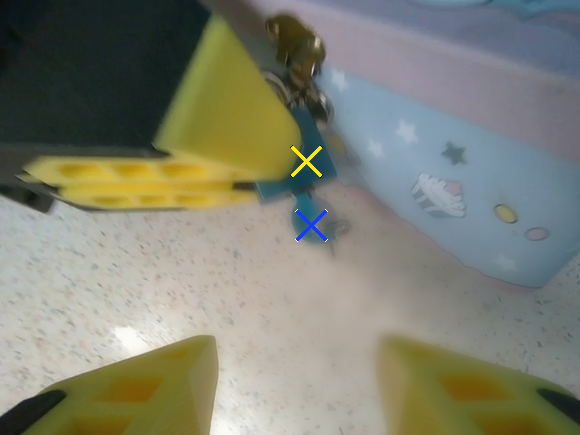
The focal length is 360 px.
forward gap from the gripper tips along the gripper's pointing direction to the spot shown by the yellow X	3 centimetres.
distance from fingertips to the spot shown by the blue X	4 centimetres.
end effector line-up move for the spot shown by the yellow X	Right: 0 centimetres, then up: 4 centimetres.
